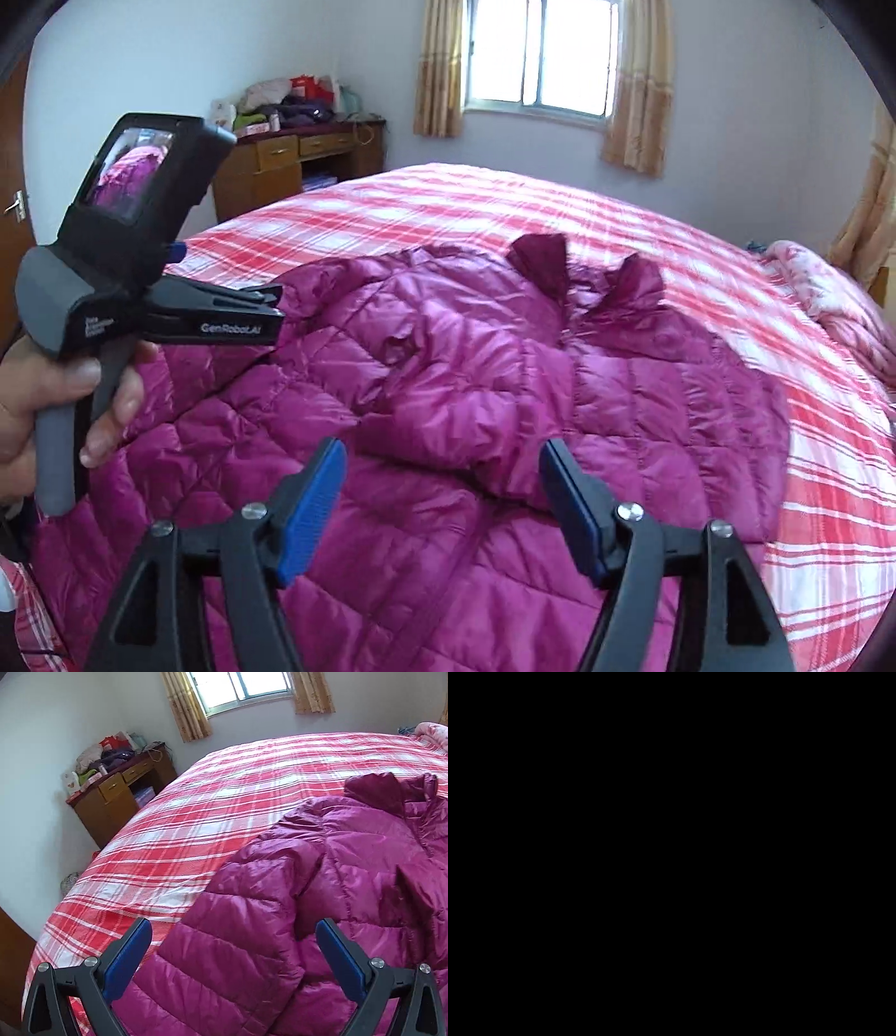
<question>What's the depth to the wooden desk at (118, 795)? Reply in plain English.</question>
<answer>1.464 metres or so.</answer>
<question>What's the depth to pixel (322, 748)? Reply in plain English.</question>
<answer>0.634 metres or so.</answer>
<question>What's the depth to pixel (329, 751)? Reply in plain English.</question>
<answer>0.577 metres or so.</answer>
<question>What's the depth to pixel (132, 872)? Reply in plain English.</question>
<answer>0.353 metres or so.</answer>
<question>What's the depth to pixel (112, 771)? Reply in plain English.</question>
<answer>1.378 metres or so.</answer>
